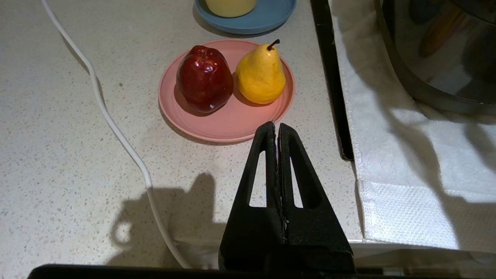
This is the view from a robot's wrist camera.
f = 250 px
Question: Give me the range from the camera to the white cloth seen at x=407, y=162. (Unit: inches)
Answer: 12.3 inches

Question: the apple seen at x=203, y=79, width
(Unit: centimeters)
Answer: 7.1 centimeters

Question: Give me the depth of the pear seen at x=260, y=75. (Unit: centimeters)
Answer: 32.1 centimeters

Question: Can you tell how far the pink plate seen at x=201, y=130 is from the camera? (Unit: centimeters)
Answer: 33.5 centimeters

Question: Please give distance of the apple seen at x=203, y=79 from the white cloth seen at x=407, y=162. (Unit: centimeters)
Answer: 27.3 centimeters

